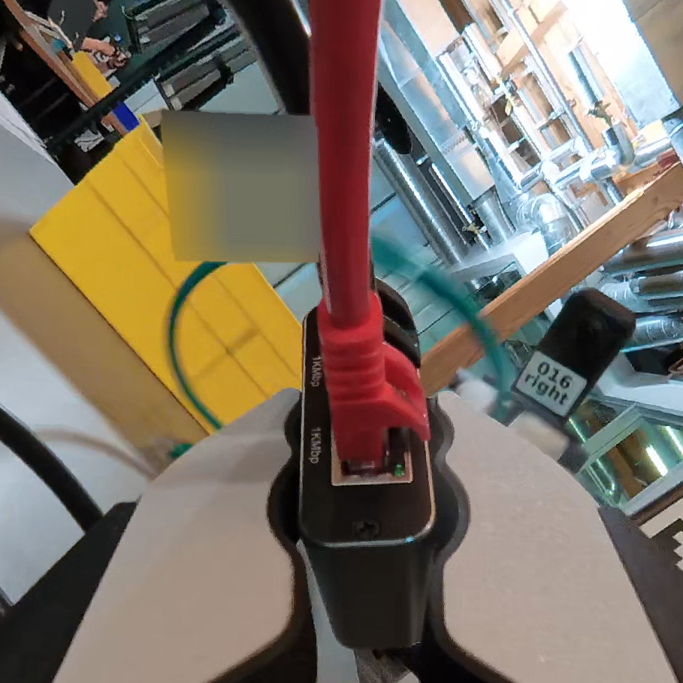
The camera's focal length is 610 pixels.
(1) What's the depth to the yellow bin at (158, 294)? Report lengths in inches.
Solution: 16.6 in
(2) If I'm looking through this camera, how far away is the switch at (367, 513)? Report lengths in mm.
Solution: 91 mm
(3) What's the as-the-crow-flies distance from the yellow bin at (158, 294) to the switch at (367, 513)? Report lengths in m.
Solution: 0.356 m
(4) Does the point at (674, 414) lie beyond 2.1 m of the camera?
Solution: yes
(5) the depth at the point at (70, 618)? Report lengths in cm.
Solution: 7.2 cm
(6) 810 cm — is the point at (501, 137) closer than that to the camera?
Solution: yes
